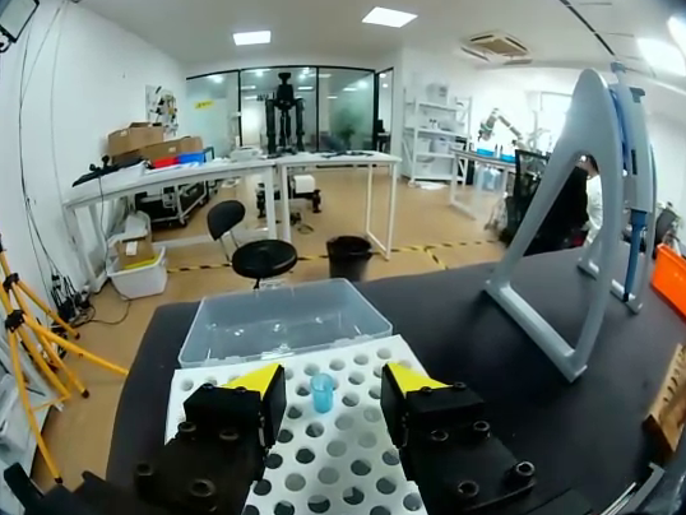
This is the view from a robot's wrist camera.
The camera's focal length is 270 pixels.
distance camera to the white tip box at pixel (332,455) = 0.08 meters
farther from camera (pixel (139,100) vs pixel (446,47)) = pixel (446,47)
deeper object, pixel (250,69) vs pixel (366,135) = pixel (366,135)
